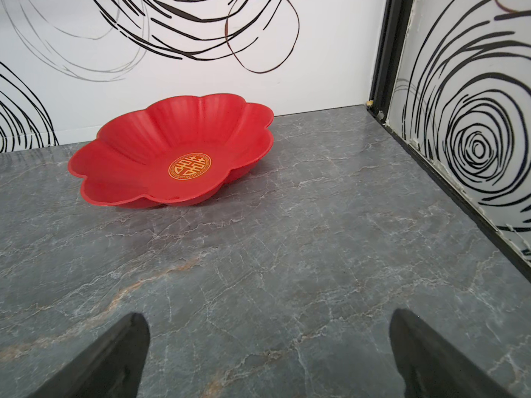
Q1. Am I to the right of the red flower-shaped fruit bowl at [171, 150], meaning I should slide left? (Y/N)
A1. Y

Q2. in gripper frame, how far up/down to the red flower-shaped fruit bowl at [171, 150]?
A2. 5.6 cm down

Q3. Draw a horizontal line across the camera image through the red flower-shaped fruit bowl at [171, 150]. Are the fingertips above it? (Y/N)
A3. N

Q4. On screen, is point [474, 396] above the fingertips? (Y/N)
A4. N

